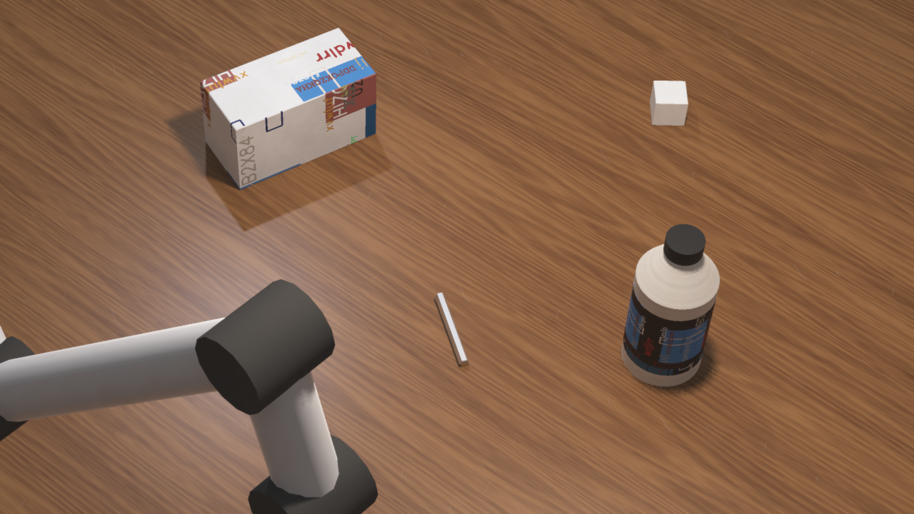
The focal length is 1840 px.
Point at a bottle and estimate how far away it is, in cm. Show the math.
Position in the image: (670, 309)
Opposite edges: (630, 296), (712, 313)
Apparent size = sqrt((712 - 630)^2 + (313 - 296)^2) = 84 px
Real size ≈ 6.3 cm
Depth = focal length * real size / apparent size = 1840 * 6.3 / 84 = 138.0 cm
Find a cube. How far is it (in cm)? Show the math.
Position in the image: (668, 103)
Opposite edges: (669, 81), (669, 125)
Apparent size = 125 - 81 = 44 px
Real size ≈ 3.9 cm
Depth = focal length * real size / apparent size = 1840 * 3.9 / 44 = 163.1 cm
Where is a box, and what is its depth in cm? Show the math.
Position in the image: (289, 108)
Opposite edges: (206, 141), (374, 71)
Apparent size = sqrt((374 - 206)^2 + (141 - 71)^2) = 182 px
Real size ≈ 16.0 cm
Depth = focal length * real size / apparent size = 1840 * 16.0 / 182 = 161.8 cm
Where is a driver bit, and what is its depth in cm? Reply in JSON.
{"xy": [451, 329], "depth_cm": 147.8}
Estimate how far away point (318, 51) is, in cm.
157.6
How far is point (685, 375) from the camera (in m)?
1.455
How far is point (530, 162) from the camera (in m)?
1.607
